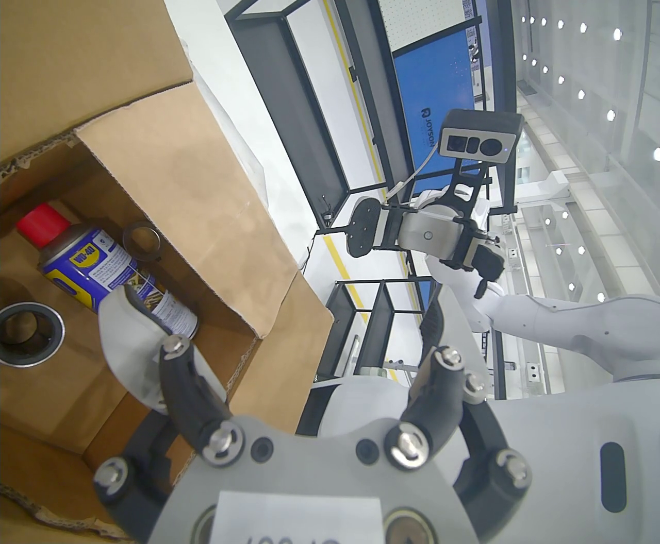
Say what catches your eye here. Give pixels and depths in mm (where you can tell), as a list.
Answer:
- round dark tin [28, 333]
- blue metal spray can [104, 273]: 225 mm

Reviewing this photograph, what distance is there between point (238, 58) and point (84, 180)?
15.22 inches

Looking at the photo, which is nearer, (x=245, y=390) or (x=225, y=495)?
(x=225, y=495)

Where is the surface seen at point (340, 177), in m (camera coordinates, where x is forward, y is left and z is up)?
(1.260, -0.129, 0.508)

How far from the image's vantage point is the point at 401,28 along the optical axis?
6.467ft

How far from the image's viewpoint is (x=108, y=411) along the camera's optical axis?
0.881 feet

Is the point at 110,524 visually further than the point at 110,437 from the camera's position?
No

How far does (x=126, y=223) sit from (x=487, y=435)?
378mm

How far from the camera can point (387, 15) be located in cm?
193.6

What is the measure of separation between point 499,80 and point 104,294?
94.2 centimetres

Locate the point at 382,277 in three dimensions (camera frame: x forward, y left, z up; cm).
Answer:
(284.8, -77.7, -1.1)

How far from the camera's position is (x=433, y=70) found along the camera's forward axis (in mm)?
2101

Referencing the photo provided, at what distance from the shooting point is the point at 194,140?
0.681ft

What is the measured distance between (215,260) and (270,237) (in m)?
0.086

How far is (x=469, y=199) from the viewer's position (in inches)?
11.11

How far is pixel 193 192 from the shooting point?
206mm

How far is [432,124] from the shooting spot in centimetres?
239.8
